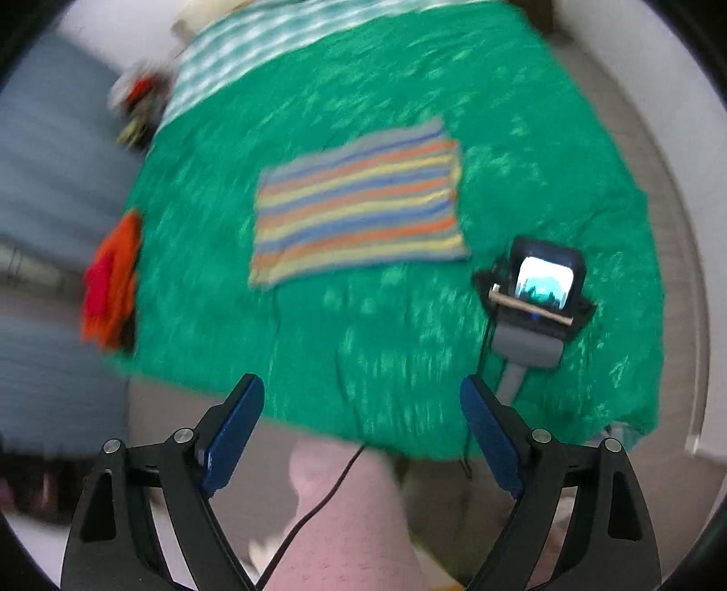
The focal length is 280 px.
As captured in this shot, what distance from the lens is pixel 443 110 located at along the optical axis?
16.80 inches

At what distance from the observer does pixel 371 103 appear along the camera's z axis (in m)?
0.496

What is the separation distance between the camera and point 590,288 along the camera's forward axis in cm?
29.0

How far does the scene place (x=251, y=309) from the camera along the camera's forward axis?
49.2 cm

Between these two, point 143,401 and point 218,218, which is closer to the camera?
point 218,218

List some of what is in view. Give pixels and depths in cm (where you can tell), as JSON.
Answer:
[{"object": "bed", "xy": [568, 150], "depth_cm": 31.3}, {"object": "pink-clad leg", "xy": [346, 514]}, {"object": "black cable", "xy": [318, 505]}]

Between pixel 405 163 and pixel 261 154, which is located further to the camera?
pixel 261 154

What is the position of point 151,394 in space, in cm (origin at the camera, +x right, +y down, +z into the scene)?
(-118.9, 53.7, 120.1)

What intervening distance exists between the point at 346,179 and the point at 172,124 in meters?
1.249

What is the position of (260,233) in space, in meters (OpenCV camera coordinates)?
(-0.195, -0.134, 0.520)

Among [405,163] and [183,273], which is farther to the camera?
[183,273]

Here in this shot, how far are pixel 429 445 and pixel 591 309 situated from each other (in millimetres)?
284

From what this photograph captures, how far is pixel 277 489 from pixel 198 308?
0.772 m

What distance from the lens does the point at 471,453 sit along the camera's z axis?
0.322m

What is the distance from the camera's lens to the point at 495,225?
362 mm

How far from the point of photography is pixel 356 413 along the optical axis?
0.387 metres

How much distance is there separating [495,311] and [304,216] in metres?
0.363

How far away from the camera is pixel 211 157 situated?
68.5cm
